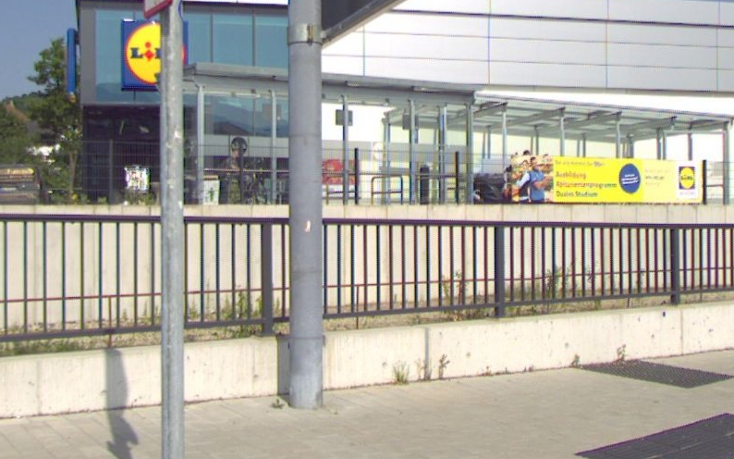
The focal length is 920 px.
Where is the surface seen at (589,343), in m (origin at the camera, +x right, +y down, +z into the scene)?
(2.10, 1.04, 8.99)

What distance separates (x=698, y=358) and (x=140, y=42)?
2051 cm

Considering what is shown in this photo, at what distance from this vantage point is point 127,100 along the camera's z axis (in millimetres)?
26518

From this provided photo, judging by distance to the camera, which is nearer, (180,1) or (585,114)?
(180,1)

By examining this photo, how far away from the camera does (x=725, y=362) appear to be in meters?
9.14

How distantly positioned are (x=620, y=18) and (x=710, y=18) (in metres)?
3.26

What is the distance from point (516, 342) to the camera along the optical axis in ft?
27.7

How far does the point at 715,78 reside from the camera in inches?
1263

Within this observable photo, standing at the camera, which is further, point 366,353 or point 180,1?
point 366,353

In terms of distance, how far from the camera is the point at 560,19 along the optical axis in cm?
3041

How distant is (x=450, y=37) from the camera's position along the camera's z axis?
29297 millimetres

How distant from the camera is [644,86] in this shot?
31588mm

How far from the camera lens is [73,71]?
1076 inches

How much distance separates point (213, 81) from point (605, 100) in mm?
12369

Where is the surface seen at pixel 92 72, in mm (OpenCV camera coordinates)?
(-8054, -4421, 26225)

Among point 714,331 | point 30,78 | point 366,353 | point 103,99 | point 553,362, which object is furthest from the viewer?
point 30,78

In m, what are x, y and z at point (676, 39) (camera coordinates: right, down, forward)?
(10.28, -6.14, 31.63)

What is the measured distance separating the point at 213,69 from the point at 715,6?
21.3 meters

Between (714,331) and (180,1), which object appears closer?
(180,1)

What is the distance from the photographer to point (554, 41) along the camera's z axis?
30330 millimetres

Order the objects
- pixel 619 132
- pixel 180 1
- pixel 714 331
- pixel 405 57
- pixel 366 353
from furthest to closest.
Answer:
pixel 619 132 → pixel 405 57 → pixel 714 331 → pixel 366 353 → pixel 180 1

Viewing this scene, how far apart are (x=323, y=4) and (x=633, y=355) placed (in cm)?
469

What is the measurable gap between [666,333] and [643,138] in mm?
23187
